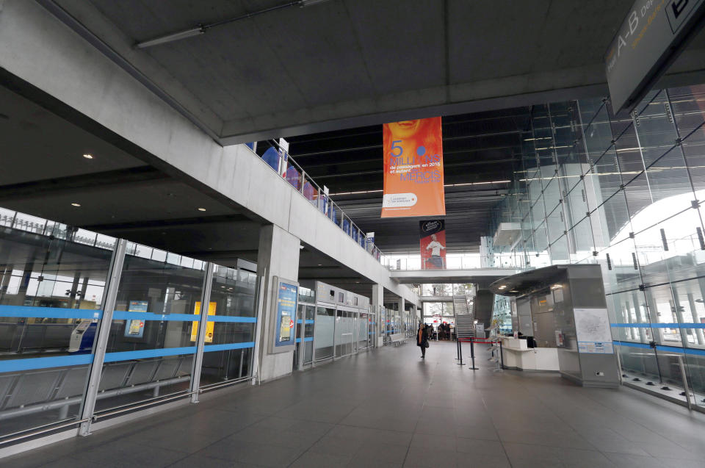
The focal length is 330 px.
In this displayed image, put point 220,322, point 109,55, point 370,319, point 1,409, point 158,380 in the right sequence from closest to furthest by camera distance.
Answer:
point 1,409 < point 109,55 < point 158,380 < point 220,322 < point 370,319

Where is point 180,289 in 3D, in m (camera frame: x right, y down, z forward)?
(-3.02, 0.98, 5.76)

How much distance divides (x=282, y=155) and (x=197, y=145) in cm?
383

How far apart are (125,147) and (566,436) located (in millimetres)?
7576

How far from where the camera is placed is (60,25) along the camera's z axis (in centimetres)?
401

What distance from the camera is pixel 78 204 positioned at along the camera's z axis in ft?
29.6

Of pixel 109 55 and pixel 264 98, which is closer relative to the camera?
pixel 109 55

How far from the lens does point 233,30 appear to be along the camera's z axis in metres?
4.28

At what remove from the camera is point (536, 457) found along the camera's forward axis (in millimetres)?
3604

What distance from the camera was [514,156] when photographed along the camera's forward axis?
57.5 ft

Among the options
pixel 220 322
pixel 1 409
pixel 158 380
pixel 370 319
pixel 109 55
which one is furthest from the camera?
pixel 370 319

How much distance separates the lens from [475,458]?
354 centimetres

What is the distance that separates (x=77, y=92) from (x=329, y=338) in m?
10.7

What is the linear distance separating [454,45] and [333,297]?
10.3 meters

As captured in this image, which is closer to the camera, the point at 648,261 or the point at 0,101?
the point at 0,101

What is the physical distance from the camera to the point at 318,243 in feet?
39.2

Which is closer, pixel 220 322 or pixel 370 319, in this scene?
pixel 220 322

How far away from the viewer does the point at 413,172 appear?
809 centimetres

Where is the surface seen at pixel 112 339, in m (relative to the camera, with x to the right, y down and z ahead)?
(-3.29, 1.44, 4.50)

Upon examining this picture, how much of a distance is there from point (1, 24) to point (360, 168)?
16.5m

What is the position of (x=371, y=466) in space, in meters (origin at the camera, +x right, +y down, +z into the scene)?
(0.19, 2.32, 3.29)

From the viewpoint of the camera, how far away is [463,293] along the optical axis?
3553 centimetres

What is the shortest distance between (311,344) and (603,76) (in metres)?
10.3
